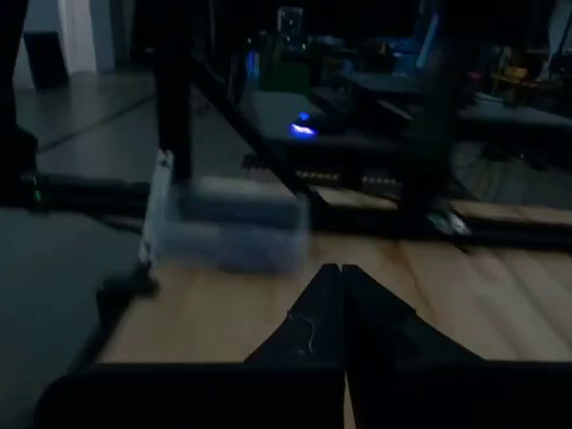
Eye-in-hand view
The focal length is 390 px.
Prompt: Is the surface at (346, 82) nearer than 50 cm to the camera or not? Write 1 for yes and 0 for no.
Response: 0

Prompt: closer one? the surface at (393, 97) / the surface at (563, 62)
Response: The surface at (393, 97), I think.

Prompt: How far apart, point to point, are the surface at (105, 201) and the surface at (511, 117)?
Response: The distance is about 88 cm.

